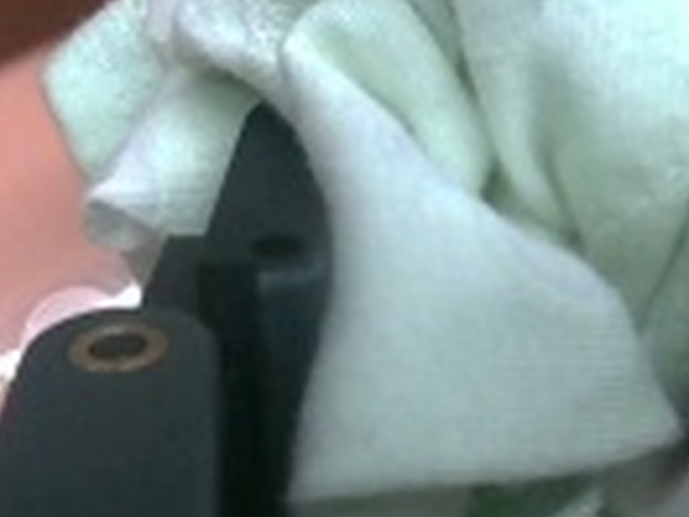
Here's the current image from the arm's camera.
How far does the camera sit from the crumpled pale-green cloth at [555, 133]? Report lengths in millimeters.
Approximately 92 mm.
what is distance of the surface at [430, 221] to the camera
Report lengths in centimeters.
Approximately 8.8 cm.
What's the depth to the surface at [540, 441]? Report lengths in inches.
Approximately 3.4 in.
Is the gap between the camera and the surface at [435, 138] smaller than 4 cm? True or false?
False.
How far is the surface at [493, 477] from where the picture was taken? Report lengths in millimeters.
Approximately 85 mm.
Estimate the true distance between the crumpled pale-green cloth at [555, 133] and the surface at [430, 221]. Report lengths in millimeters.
Approximately 13 mm.
